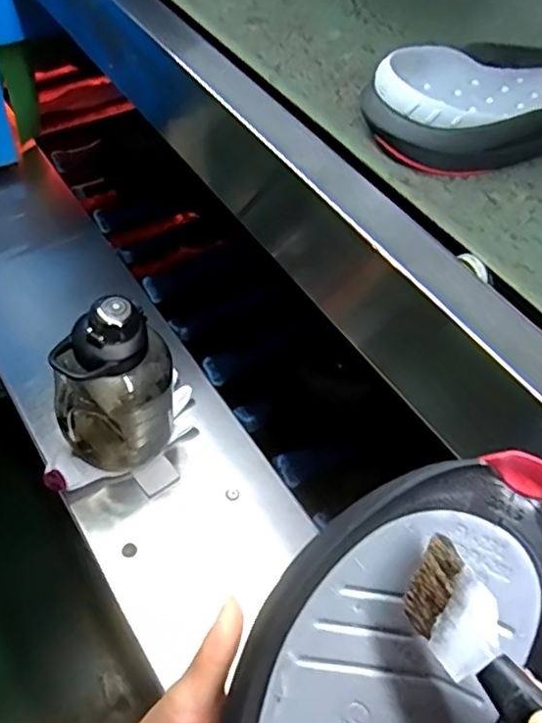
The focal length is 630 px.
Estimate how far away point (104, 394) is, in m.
0.651
